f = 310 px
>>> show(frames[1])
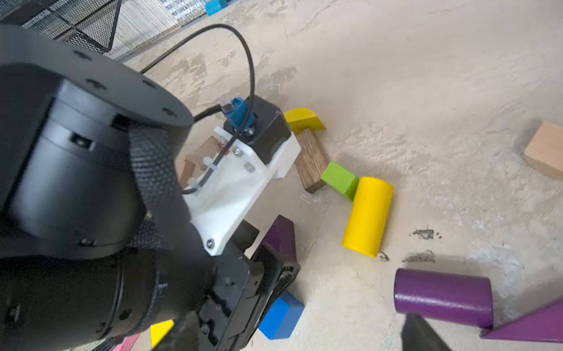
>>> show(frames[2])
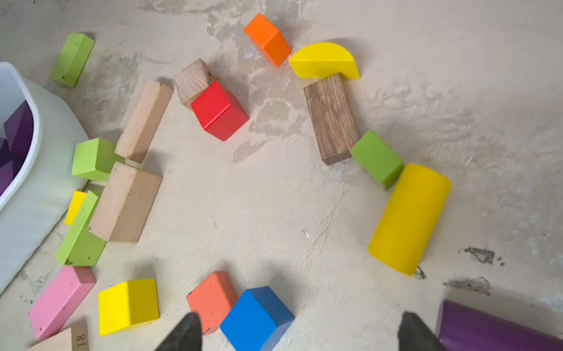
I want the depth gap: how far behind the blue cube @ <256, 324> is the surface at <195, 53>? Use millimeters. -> 119 mm.
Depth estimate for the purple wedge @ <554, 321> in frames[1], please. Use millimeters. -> 171 mm.
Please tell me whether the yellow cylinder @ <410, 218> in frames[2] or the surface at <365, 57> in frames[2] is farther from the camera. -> The surface at <365, 57> in frames[2].
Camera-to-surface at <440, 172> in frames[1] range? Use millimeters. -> 258 mm.
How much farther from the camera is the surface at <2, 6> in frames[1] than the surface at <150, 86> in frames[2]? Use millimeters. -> 268 mm.
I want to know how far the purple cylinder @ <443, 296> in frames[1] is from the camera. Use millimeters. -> 206 mm.
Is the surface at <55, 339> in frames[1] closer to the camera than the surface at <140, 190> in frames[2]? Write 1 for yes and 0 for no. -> 1
